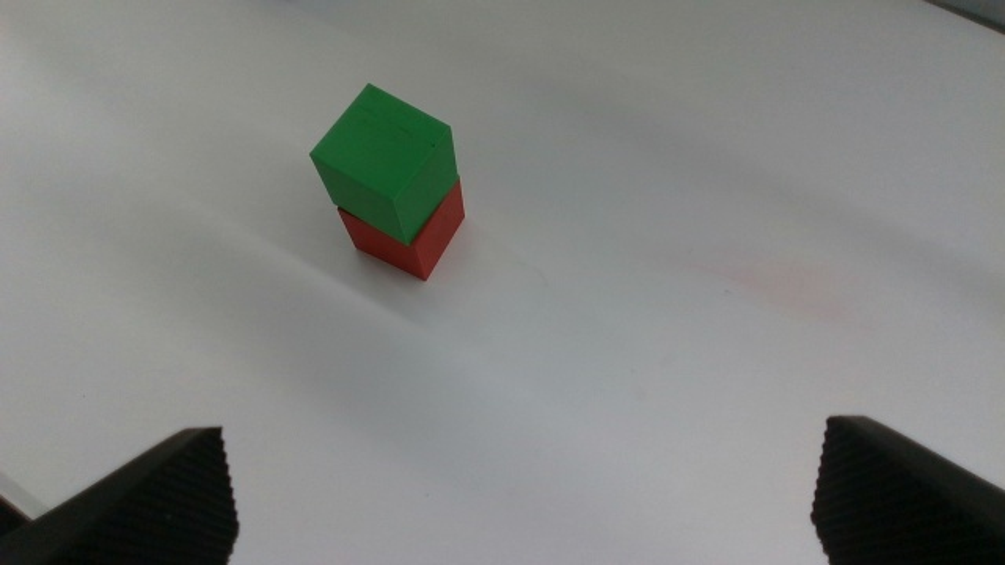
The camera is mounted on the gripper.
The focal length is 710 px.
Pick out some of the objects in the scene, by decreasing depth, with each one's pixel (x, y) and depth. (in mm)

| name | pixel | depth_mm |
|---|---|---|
| red cube | [420, 258] | 399 |
| green cube | [385, 162] | 336 |

